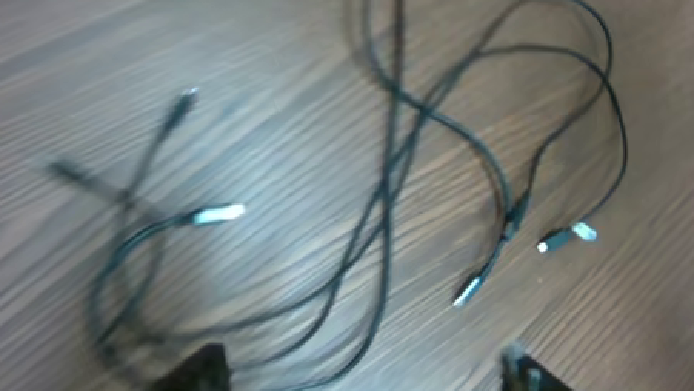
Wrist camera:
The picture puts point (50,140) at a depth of 346 mm.
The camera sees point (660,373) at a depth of 466 mm.
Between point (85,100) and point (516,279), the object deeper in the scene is point (516,279).
